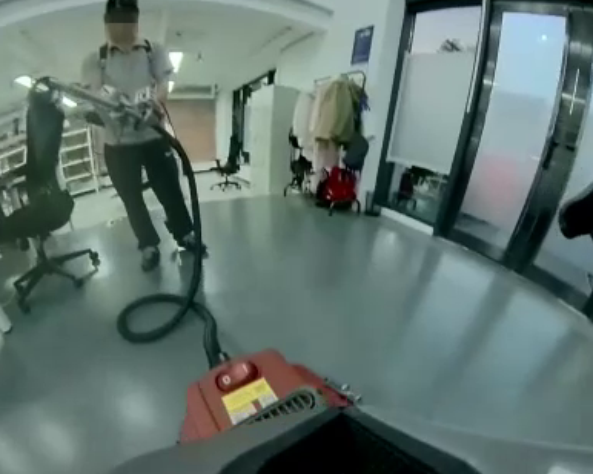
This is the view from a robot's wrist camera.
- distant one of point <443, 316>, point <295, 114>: point <295, 114>
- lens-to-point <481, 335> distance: 0.8 m
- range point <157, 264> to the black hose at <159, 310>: 0.5 m
